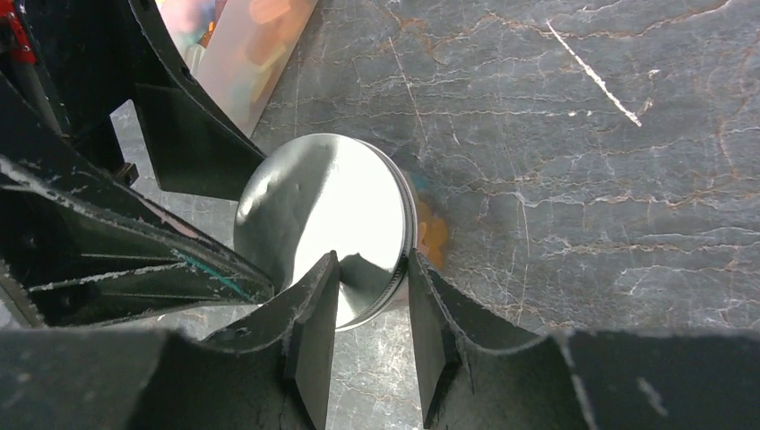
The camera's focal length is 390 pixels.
Operator: Sideways, where's the round silver metal lid compared to the fingertips in cm?
Robot: left 2 centimeters
Operator: From the tips of the fingers, how far forward along the approach axis is the round silver metal lid in cm?
Robot: 2 centimeters
